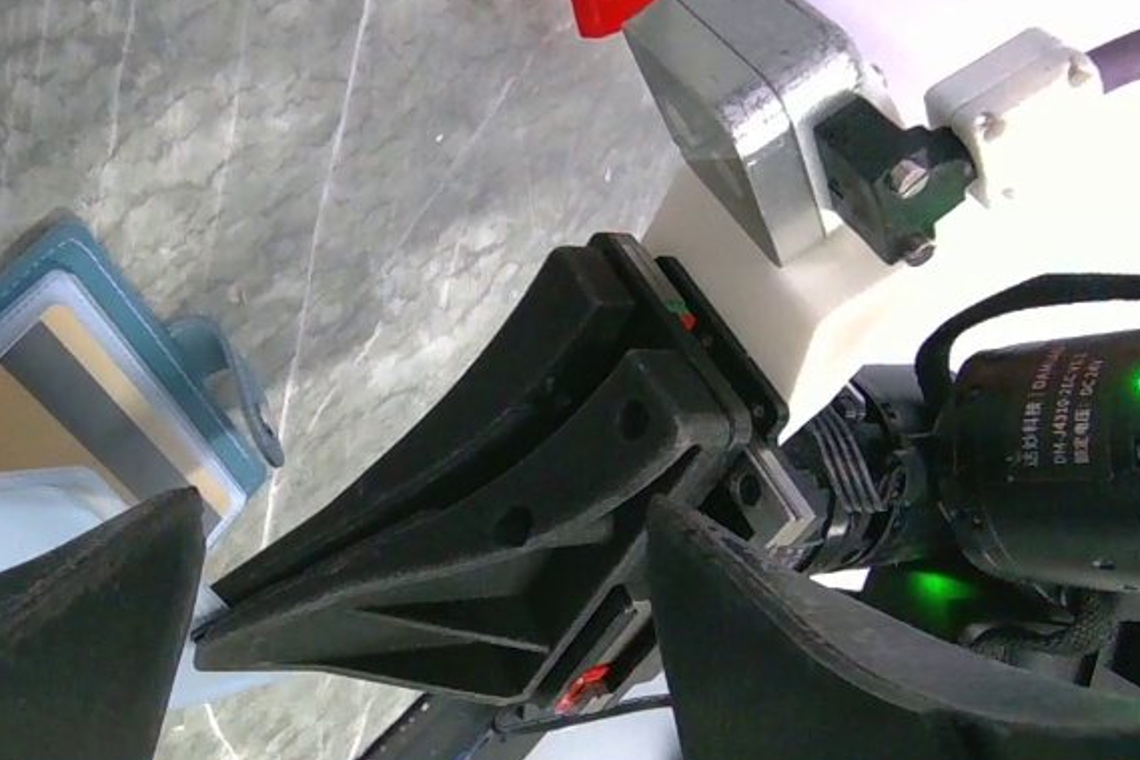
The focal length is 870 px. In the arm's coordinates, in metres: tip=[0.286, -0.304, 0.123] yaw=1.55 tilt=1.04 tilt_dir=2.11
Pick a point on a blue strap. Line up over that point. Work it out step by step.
Blue strap: pixel (195, 331)
Going straight down, the gripper lands at: (57, 374)
Error right in the image ≈ 0.040 m
Error up in the image ≈ 0.001 m
Image right, in the arm's axes = (cos(yaw), sin(yaw)) = (cos(1.55), sin(1.55)) = (0.021, 1.000)
Image up, in the arm's axes = (-sin(yaw), cos(yaw)) = (-1.000, 0.021)
Move = error right × image right + error up × image up = 0.040 × (0.021, 1.000) + 0.001 × (-1.000, 0.021) = (0.000, 0.040) m
Goal = tip + move = (0.286, -0.304) + (0.000, 0.040) = (0.286, -0.264) m
Length of the move = √(0.000² + 0.040²) = 0.040 m
Lined up to begin with (within 0.02 m)? 0.040 ≥ 0.02, so no
